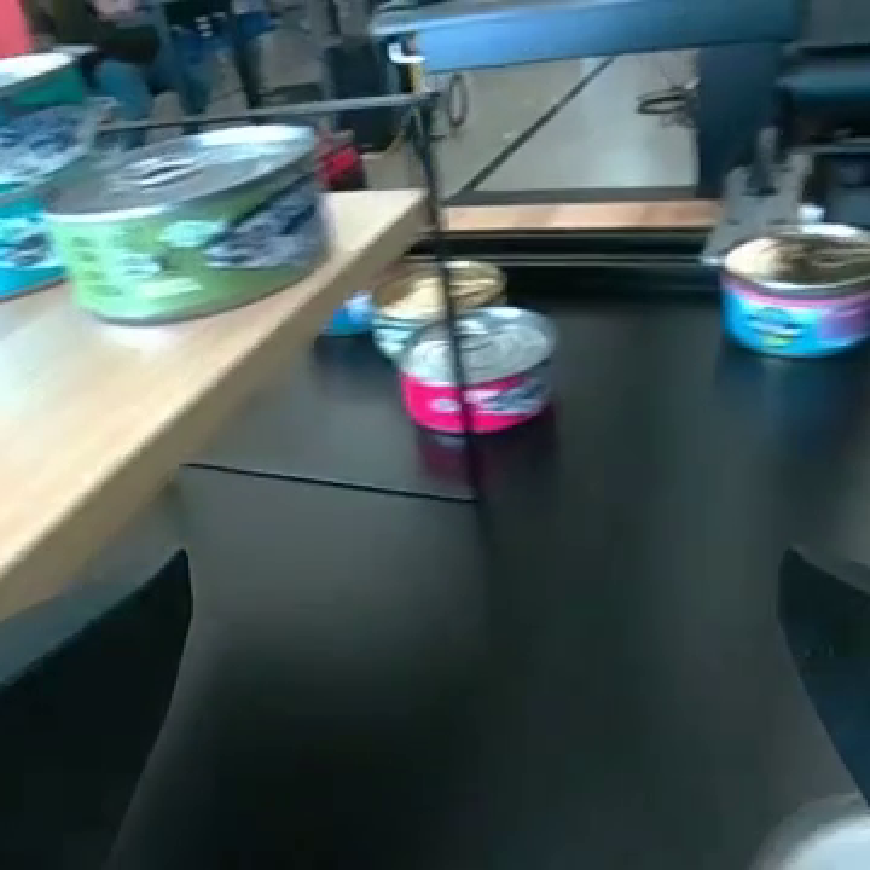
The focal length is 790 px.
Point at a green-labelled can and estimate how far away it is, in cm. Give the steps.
Position in the image: (182, 223)
Edge pixels: (60, 252), (323, 200)
Size in pixels = √((323 − 60)² + (252 − 200)²) = 268 px
Real size ≈ 7.8 cm
Distance = focal length × real size / size in pixels = 790 × 7.8 / 268 = 23.0 cm
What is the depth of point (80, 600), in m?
0.085
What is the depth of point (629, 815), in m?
0.236
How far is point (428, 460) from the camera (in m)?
0.411
